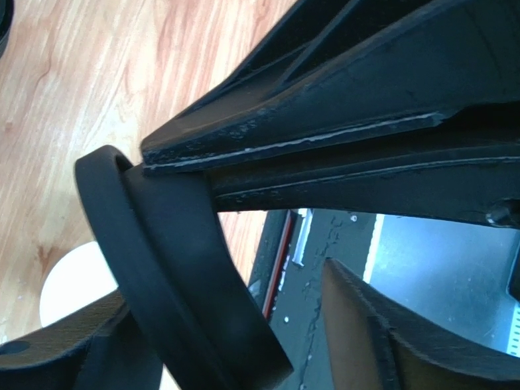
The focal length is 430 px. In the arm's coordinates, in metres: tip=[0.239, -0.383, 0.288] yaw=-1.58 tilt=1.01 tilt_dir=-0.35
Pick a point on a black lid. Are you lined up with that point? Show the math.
Black lid: at (168, 291)
Spot straight below the gripper: (107, 247)
Gap right in the image ~ -0.044 m (as if seen from straight overhead; perspective puts the point's pixel right of the landing spot)
Gap up in the image ~ 0.001 m
Image right, in the arm's axes = (cos(yaw), sin(yaw)) = (cos(-1.58), sin(-1.58)) = (-0.009, -1.000)
Image up, in the arm's axes = (-sin(yaw), cos(yaw)) = (1.000, -0.009)
Move = gap right * image right + gap up * image up = -0.044 * (-0.009, -1.000) + 0.001 * (1.000, -0.009) = (0.001, 0.044) m
New position = tip + move = (0.239, -0.383) + (0.001, 0.044) = (0.240, -0.339) m
Length of the move = sqrt(0.001**2 + 0.044**2) = 0.044 m
Lined up (within 0.02 m)? 0.044 >= 0.02, so no
